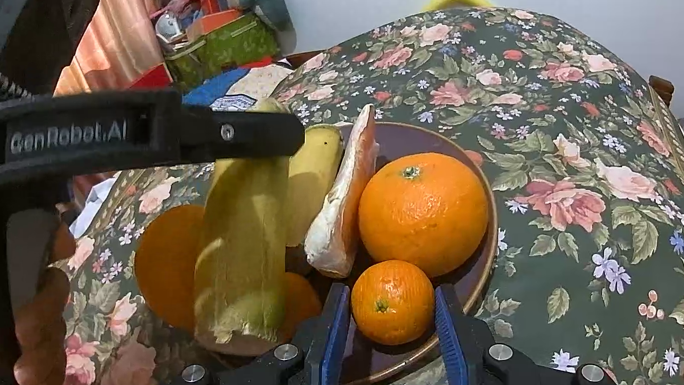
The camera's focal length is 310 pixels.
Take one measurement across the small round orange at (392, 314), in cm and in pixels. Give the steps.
Real size ≈ 3.3 cm
Endpoints: (392, 260), (392, 345)
Apparent size = 345 - 260 = 85 px
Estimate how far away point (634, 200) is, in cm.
17.0
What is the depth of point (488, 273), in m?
0.14
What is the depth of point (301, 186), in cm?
17.7
